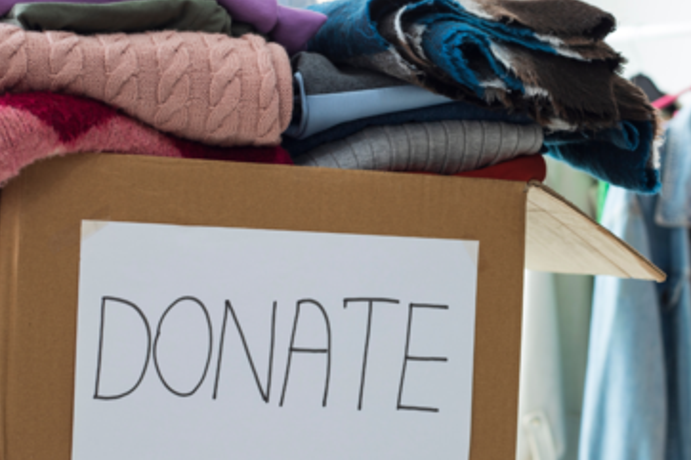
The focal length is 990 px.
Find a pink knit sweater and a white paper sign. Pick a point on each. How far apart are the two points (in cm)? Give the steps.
Pink knit sweater: at (126, 77), depth: about 72.0 cm
White paper sign: at (270, 378), depth: about 73.9 cm
Gap in the image plane: about 24.5 cm
Depth gap = 73.9 - 72.0 = 1.9 cm
Straight-line distance = sqrt(gap in the image plane^2 + depth gap^2) = sqrt(24.5^2 + 1.9^2) = 24.6 cm
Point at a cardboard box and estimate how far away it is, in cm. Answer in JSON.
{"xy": [39, 321], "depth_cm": 70.3}
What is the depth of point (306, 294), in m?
0.742
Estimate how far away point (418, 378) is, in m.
0.768
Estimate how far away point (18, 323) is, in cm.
69.9
